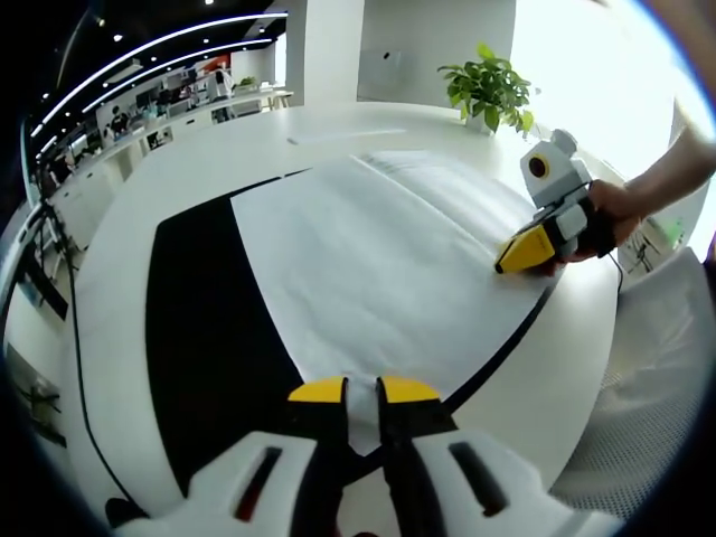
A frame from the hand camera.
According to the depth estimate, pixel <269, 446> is 5.1 cm from the camera.
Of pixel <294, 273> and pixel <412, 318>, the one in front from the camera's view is pixel <412, 318>.
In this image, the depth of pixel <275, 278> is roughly 16.9 cm.
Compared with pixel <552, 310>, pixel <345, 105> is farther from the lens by 65.1 cm.
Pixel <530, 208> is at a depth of 26.3 cm.
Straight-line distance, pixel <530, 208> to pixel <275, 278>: 33.0 cm.
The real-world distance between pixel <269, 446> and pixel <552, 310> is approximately 22.7 cm.
